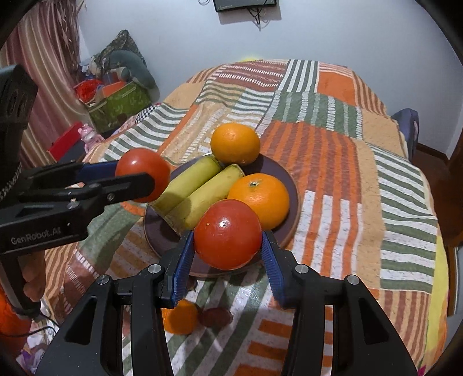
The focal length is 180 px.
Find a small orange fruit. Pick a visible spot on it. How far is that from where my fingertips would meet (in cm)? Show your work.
Where the fingertips would meet: at (227, 241), depth: about 12.9 cm
Small orange fruit: at (262, 192), depth: about 16.5 cm
Forward = object depth - fingertip depth = 16.5 - 12.9 = 3.6 cm
Right of the fingertips: about 3.3 cm
Down from the fingertips: about -3.6 cm
Straight-line distance = sqrt(forward^2 + right^2 + down^2) = sqrt(3.6^2 + 3.3^2 + (-3.6)^2) = 6.1 cm
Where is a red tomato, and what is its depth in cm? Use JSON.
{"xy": [229, 231], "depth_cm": 10.1}
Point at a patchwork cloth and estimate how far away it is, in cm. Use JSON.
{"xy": [369, 222], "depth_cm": 15.7}
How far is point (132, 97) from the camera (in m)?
1.236
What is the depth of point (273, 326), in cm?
11.9
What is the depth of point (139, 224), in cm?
21.7
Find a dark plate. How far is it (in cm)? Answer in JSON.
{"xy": [161, 238], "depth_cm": 19.4}
